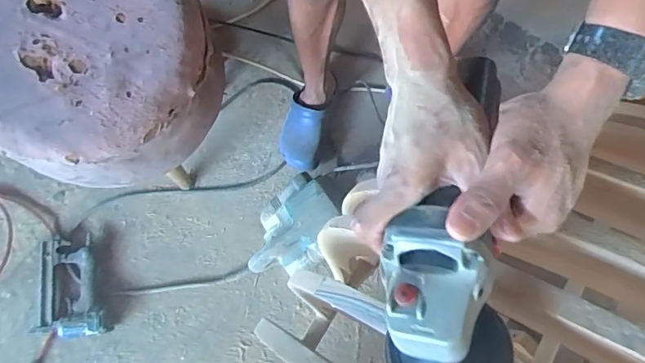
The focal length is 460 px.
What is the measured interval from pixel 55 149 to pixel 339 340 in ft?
2.24

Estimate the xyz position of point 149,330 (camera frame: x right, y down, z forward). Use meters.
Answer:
(-0.380, 0.328, 1.010)

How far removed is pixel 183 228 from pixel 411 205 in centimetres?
85.9

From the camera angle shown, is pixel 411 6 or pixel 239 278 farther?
pixel 239 278

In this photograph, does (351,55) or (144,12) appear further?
(351,55)

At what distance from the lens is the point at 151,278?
104.6cm

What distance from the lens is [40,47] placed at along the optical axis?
713 mm

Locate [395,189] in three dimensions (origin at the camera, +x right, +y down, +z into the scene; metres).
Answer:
(0.051, 0.005, 0.318)

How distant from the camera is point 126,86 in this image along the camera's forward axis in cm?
70.9

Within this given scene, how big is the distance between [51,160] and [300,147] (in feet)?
1.73

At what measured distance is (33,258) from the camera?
1047 millimetres

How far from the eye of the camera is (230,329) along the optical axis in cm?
101.7

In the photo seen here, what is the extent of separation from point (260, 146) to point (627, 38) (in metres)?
0.91

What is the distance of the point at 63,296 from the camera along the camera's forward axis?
102.1cm

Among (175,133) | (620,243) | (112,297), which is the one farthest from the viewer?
(112,297)

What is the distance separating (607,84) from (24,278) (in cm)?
116.9

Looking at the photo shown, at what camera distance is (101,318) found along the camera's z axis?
3.196 feet

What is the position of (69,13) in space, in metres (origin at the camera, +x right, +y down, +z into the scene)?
(-0.398, -0.264, 0.723)

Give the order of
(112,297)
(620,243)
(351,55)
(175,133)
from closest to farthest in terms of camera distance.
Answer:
1. (620,243)
2. (175,133)
3. (112,297)
4. (351,55)

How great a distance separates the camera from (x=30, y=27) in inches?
27.97

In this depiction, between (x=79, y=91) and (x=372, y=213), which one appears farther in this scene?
(x=79, y=91)

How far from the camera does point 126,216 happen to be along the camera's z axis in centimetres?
108.2

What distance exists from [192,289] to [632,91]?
93.3 centimetres
